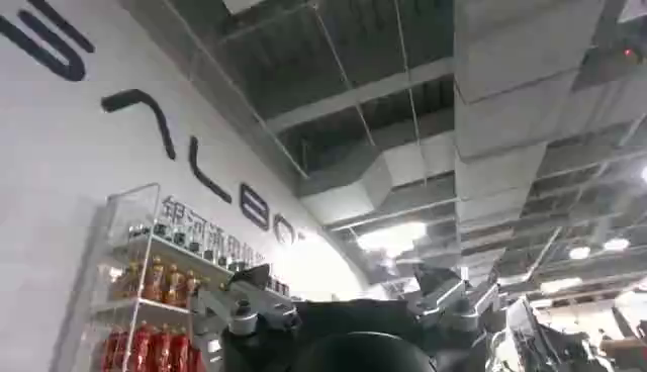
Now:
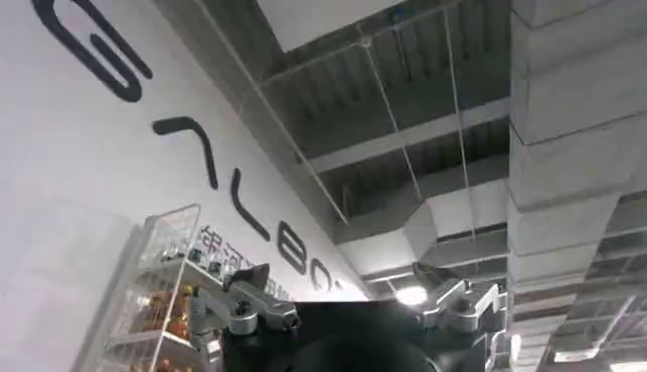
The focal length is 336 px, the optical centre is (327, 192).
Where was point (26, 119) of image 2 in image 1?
out of view
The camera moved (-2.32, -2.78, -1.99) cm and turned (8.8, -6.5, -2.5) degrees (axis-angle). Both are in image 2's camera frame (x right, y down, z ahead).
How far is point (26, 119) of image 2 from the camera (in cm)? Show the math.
In image 1: out of view, so can't triangulate
Depth ~ 37.2 cm
